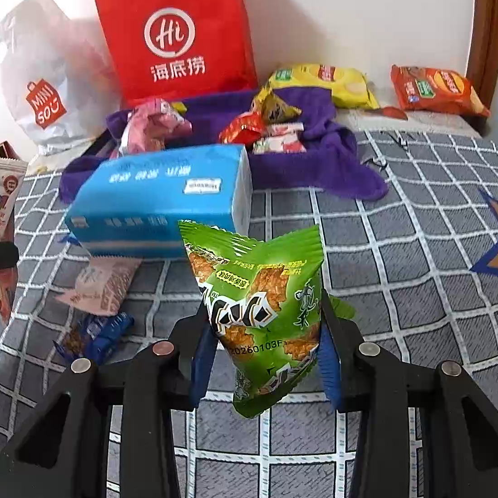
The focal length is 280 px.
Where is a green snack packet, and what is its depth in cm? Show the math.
Position in the image: (262, 289)
Edge pixels: (210, 321), (321, 287)
Span in pixels = √((321 − 210)² + (321 − 287)²) = 116 px
Actual span ≈ 4.0 cm
Depth = focal length × actual span / span in pixels = 280 × 4.0 / 116 = 9.7 cm
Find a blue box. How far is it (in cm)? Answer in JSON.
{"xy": [128, 209], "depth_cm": 18.9}
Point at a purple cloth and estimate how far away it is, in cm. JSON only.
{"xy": [330, 166], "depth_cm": 25.1}
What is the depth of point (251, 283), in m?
0.091
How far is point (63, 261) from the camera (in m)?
0.230
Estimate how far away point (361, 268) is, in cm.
20.0
